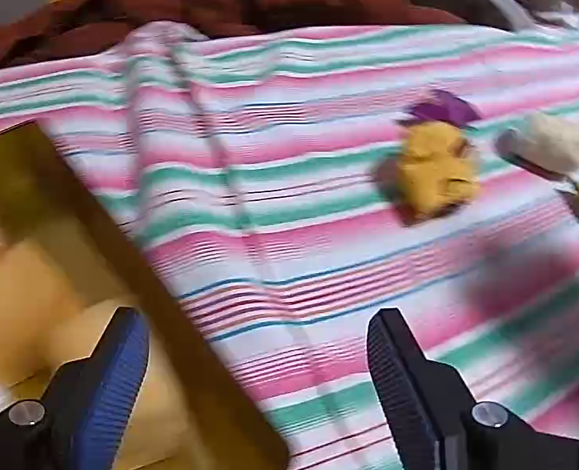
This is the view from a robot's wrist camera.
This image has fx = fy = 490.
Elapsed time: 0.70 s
Input: For this photo, is the point @ [235, 10] or point [267, 291] closer to the camera?
Output: point [267, 291]
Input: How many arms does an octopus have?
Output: Eight
Input: Find the distance between point [353, 12] and the camera. [mm] Number only.
Output: 582
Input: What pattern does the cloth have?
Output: It has stripes in pink, green, white and darker tones.
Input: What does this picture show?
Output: A blurry view past two dark gripper fingers shows an open brownish-yellow container with tan items in it, and a few small objects, including a yellow one and a purple one, on a colourful cloth.
Input: Depth to the point @ [186, 314], please. [mm] Number only.
Output: 211
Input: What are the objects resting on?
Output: A wrinkled cloth
Input: Camera distance of the striped sheet @ [347, 123]? [mm] Number only.
Output: 422
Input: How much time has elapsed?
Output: 0.70 s
